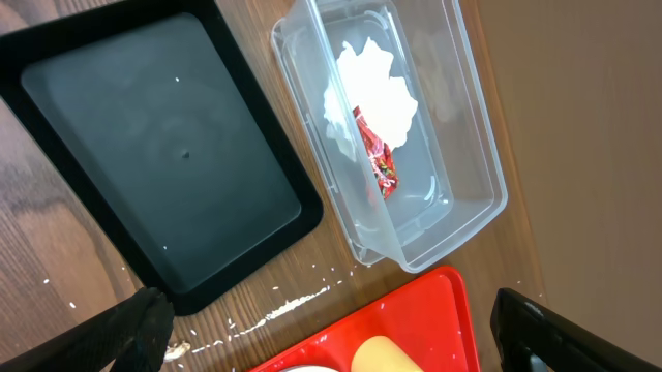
Q: Does the part of the tub at (465,155) fall inside the right half of the frame?
A) yes
B) no
A: A
Q: Suppose I mirror this picture across its vertical axis. Would the black tray at (156,146) then appear on the right or left?
A) right
B) left
A: A
